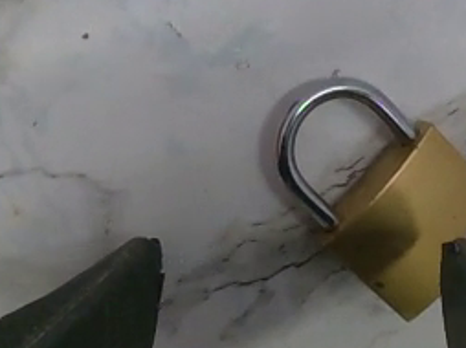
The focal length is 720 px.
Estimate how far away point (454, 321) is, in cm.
13.5
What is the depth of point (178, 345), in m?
0.16
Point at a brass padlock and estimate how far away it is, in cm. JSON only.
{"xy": [421, 200], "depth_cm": 16.1}
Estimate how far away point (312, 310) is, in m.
0.17
